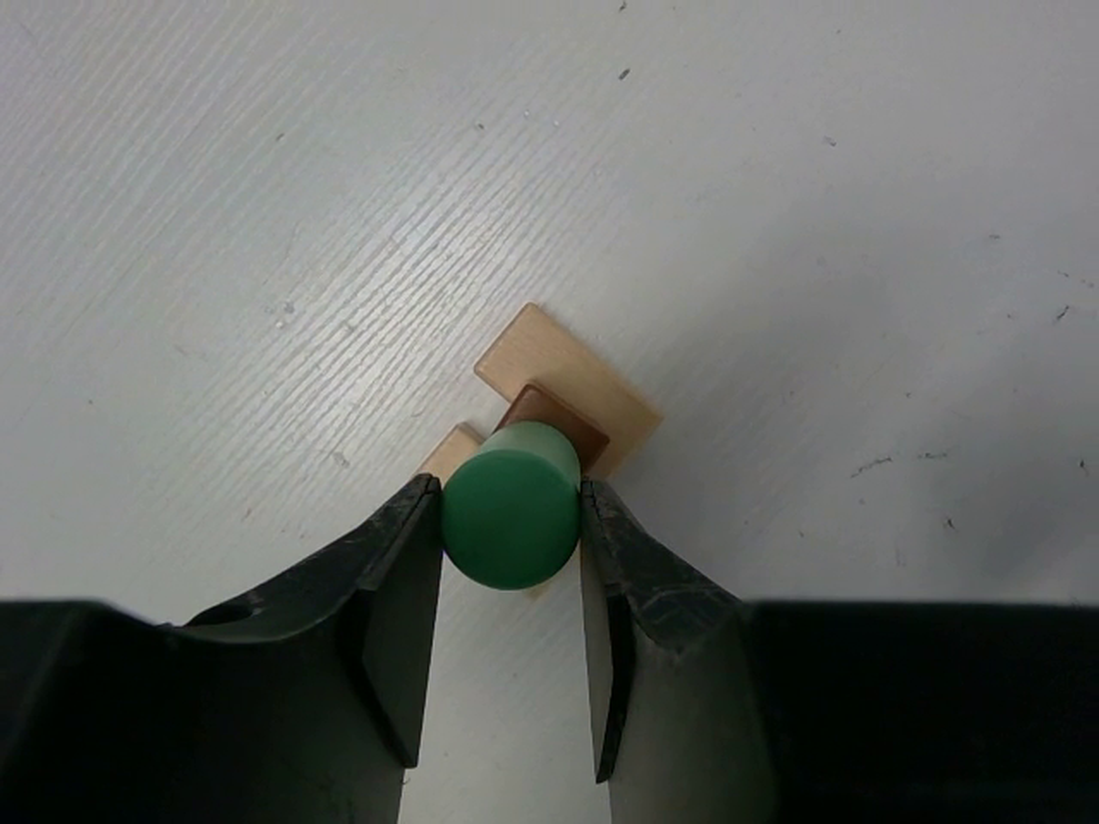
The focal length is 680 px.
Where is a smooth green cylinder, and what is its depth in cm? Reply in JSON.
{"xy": [512, 496], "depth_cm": 13.8}
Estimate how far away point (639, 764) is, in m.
0.075
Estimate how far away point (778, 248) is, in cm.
23.1
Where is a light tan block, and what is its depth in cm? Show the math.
Position in the image: (536, 351)
Edges: (501, 335), (634, 449)
Size in the image = √((634 − 501)² + (449 − 335)²) = 175 px
True size ≈ 5.8 cm
Distance = focal length × true size ÷ size in the image = 680 × 5.8 ÷ 175 = 22.5 cm
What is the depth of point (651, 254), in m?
0.232
